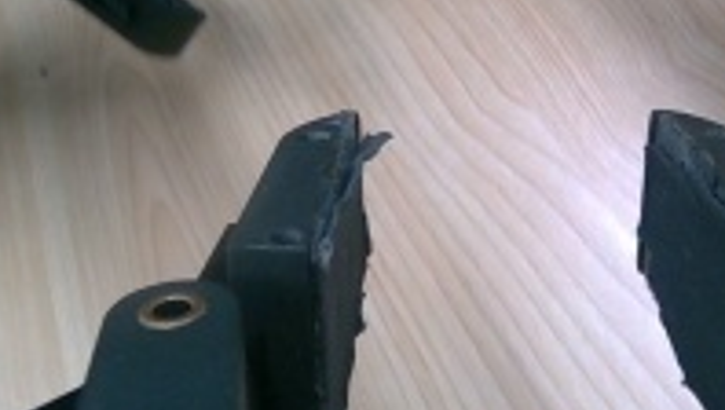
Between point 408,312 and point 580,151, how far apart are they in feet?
0.241

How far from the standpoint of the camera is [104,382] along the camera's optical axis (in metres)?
0.065

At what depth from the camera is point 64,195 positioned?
323 mm

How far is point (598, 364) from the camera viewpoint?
21.2 cm

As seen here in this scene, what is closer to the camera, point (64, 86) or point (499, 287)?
point (499, 287)

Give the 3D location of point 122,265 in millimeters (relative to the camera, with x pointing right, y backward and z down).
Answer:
(-83, -293, 21)

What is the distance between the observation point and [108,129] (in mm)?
334

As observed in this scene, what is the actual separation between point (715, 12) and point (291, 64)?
159mm

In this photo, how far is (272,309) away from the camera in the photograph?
76mm

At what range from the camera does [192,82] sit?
330 millimetres

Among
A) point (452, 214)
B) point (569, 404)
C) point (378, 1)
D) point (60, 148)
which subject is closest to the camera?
point (569, 404)

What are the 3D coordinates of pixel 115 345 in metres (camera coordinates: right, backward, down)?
(-0.020, -0.069, 0.011)

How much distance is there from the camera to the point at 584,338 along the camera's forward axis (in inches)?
8.55

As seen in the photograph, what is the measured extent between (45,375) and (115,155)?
0.088 meters

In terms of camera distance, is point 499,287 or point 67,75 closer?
point 499,287

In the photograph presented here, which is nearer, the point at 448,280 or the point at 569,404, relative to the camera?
the point at 569,404

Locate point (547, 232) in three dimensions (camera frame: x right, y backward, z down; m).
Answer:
(0.056, -0.237, 0.008)

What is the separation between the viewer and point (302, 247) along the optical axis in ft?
0.242

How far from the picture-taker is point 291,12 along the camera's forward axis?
0.331m

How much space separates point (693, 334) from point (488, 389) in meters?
0.137

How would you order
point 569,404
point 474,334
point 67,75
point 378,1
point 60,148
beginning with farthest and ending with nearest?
point 67,75 → point 60,148 → point 378,1 → point 474,334 → point 569,404

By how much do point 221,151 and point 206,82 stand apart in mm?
39

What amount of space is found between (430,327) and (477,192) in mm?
47
